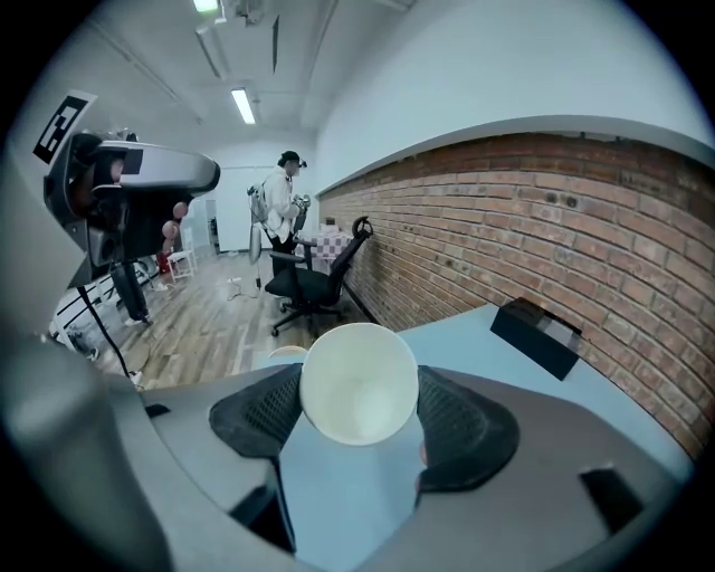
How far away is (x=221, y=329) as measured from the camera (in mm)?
1314

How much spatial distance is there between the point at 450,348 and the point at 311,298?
1.091 metres

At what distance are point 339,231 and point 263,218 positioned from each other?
1112 mm

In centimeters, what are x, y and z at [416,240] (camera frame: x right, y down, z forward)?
(35.0, -26.6, 98.6)

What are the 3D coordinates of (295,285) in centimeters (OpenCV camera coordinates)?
(-45.2, 1.0, 115.2)

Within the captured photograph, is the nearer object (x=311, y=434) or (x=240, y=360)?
(x=311, y=434)

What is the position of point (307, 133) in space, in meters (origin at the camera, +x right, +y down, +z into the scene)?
(-1.233, -3.624, 3.155)

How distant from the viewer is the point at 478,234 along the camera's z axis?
0.612 metres

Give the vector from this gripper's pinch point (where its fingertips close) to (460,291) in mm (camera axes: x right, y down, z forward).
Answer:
(488, -20, 619)

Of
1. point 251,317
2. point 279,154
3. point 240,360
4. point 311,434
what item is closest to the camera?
point 311,434

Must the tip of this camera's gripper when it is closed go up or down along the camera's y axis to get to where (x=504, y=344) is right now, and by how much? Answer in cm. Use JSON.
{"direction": "down", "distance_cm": 11.1}

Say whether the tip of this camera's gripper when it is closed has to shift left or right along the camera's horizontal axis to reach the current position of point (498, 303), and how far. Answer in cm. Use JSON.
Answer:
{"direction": "right", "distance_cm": 56.0}

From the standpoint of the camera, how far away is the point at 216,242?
3.619 m

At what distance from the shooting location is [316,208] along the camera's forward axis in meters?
3.996

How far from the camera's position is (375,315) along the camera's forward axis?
1.578 metres

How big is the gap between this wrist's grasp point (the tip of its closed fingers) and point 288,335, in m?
1.474

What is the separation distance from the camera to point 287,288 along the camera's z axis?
47.62 inches

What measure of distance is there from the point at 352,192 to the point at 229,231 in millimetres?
3452

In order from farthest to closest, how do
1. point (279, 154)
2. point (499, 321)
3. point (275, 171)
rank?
1. point (279, 154)
2. point (275, 171)
3. point (499, 321)

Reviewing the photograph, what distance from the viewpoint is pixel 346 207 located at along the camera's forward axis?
207.0cm

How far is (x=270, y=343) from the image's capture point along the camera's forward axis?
4.154 ft

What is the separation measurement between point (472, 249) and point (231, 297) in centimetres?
243.7

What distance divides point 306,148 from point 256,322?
13.367ft

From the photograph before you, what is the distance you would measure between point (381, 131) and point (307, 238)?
3.960 ft

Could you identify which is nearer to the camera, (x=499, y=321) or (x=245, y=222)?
(x=499, y=321)

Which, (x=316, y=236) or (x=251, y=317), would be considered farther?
(x=316, y=236)

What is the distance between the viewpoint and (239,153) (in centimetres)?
277.8
